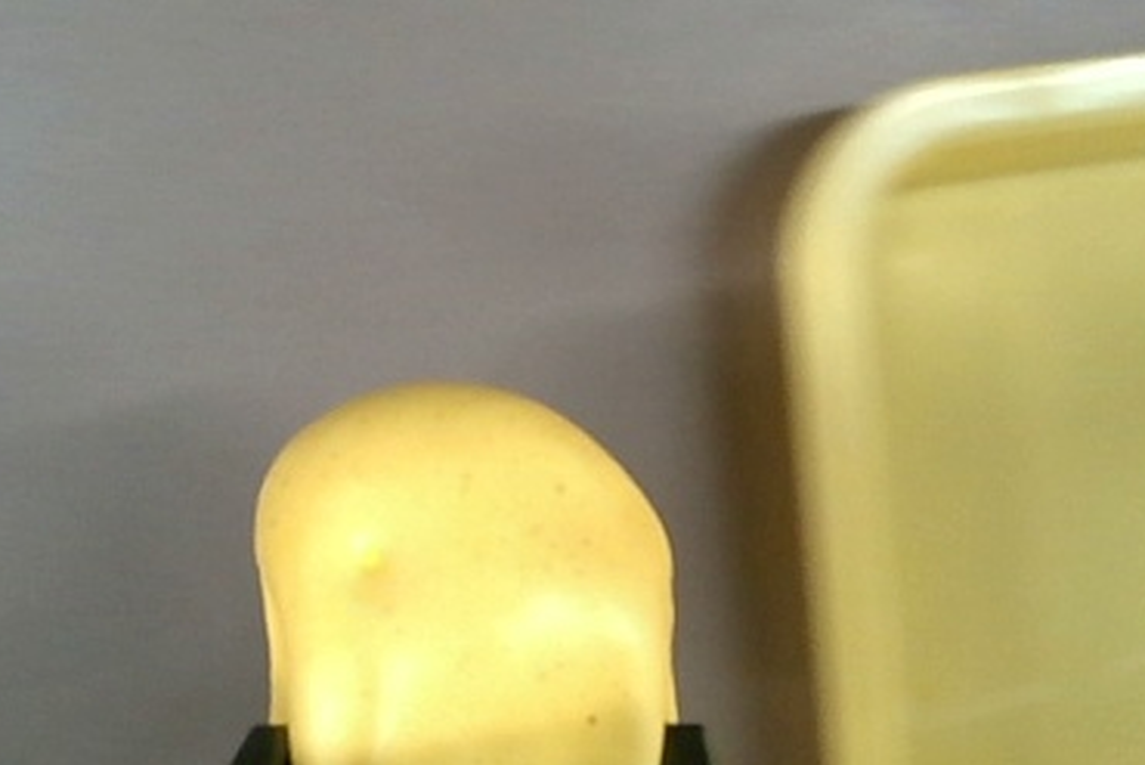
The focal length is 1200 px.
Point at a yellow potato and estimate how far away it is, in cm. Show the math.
Location: (465, 568)
Endpoints: (294, 754), (670, 719)
Apparent size = sqrt((670 - 294)**2 + (754 - 719)**2) = 378 px
Actual size ~ 4.5 cm
Distance from the camera = focal length * actual size / apparent size = 1200 * 4.5 / 378 = 14.3 cm
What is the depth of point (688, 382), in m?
0.275
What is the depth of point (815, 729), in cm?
29.0
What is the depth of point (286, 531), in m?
0.149
